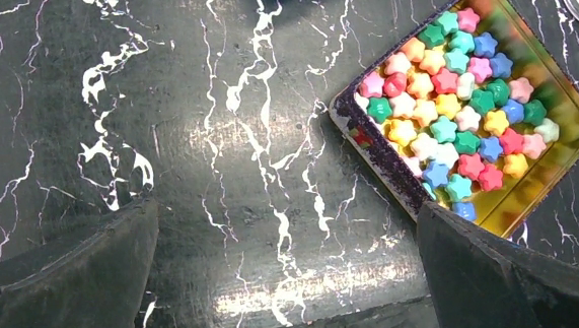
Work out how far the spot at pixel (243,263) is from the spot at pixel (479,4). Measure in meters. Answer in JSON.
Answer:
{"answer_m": 0.306}
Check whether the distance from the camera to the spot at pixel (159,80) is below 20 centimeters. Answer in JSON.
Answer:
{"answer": false}
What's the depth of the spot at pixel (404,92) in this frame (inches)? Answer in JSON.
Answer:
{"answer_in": 14.7}
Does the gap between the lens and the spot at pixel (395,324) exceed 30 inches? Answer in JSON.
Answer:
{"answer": false}
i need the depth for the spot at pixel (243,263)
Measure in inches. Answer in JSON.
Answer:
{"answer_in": 13.5}
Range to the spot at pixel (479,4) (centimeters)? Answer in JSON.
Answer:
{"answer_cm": 39.0}
